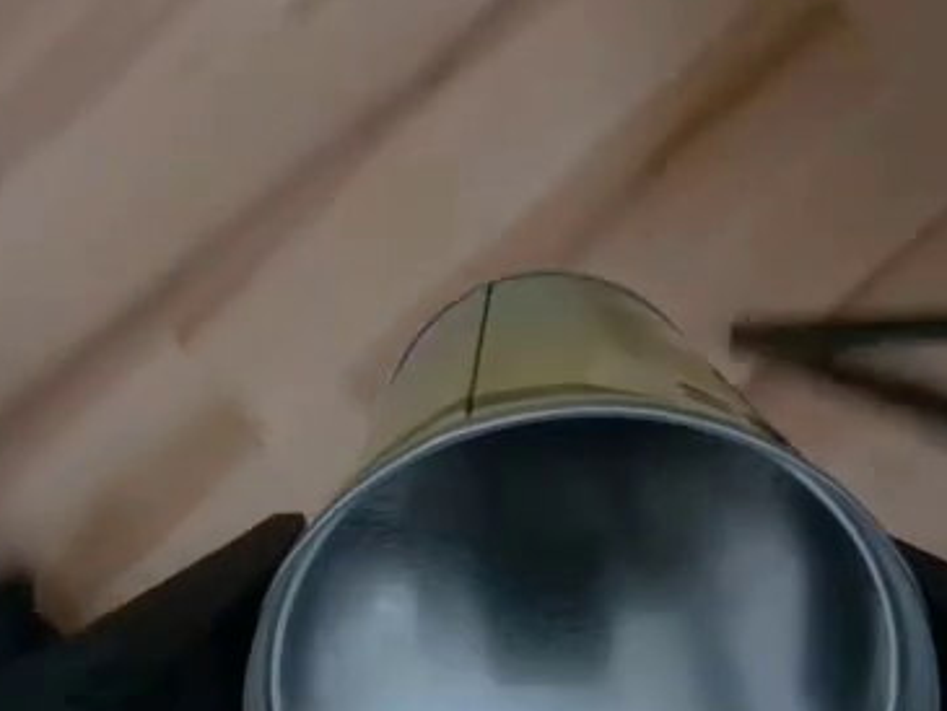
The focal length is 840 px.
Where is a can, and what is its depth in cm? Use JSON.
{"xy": [577, 650], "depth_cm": 10.6}
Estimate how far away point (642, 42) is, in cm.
25.4
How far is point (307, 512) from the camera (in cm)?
27.3
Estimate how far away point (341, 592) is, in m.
0.100
